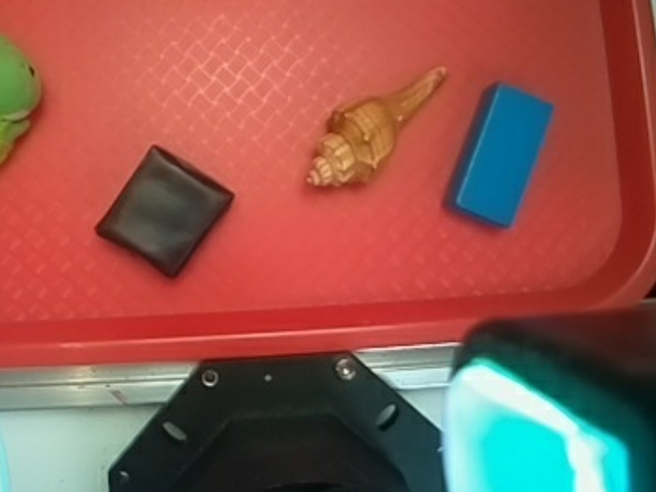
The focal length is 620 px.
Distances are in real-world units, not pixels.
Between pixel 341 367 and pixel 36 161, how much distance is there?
0.166m

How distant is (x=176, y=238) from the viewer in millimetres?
259

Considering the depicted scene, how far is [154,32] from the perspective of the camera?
27.6 centimetres

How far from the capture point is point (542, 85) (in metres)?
0.308

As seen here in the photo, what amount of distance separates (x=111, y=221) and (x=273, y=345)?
88mm

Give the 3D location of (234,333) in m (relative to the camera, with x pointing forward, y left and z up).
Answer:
(0.269, 0.040, -0.038)

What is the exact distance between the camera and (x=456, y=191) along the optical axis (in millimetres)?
287

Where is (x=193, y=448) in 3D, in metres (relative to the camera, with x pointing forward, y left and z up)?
(0.255, 0.055, -0.084)

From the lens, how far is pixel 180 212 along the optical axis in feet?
0.847

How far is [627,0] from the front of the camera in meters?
0.301

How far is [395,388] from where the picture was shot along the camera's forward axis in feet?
0.936

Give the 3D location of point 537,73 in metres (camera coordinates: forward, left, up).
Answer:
(0.307, -0.102, 0.083)

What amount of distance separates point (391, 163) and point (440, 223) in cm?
3.6

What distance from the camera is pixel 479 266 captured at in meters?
0.302

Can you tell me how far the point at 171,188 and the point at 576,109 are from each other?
0.199m

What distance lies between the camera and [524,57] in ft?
1.005

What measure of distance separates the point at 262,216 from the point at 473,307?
104mm

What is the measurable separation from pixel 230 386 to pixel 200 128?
11.7 cm
